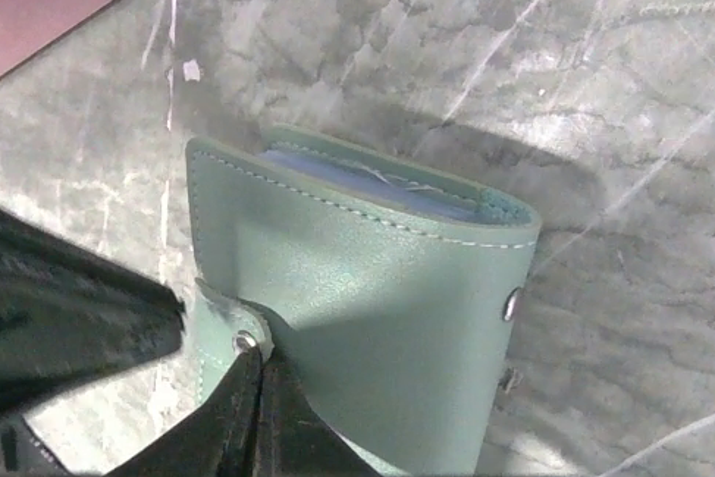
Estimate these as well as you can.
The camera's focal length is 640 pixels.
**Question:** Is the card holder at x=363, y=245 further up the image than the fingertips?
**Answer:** Yes.

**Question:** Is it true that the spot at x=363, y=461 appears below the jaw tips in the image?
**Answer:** Yes.

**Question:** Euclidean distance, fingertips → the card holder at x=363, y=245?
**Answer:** About 0.045 m from the card holder.

